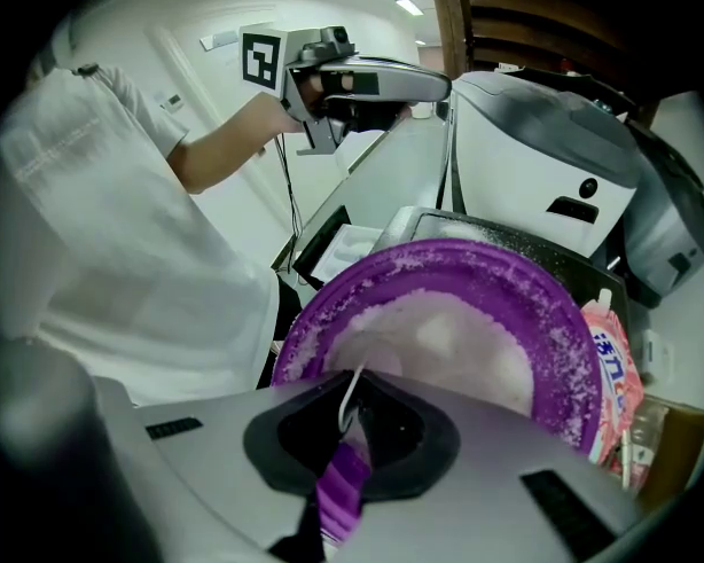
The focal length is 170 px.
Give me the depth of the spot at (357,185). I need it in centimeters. Approximately 189.6 centimeters.
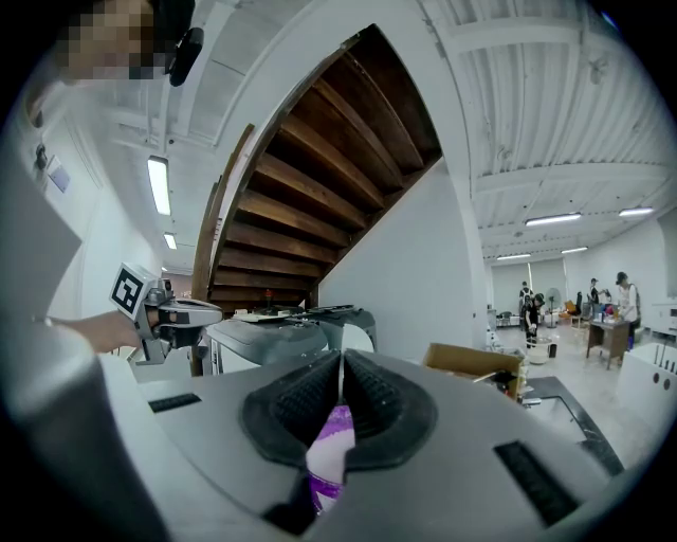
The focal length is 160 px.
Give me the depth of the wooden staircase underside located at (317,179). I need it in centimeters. Approximately 110.3 centimeters.
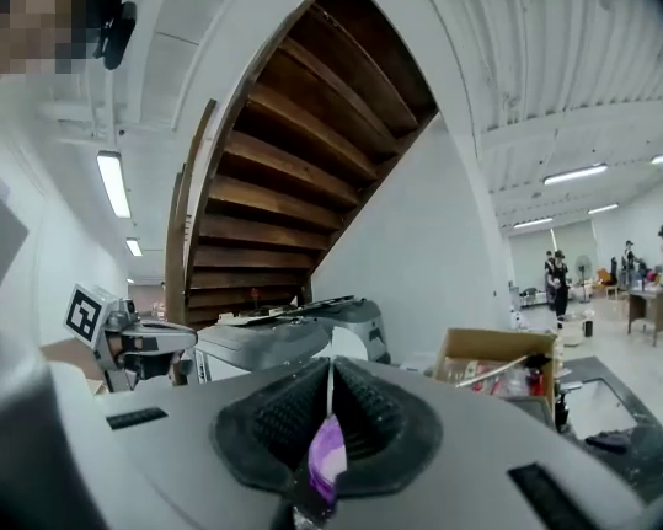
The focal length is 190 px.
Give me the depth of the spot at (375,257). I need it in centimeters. Approximately 155.3 centimeters.
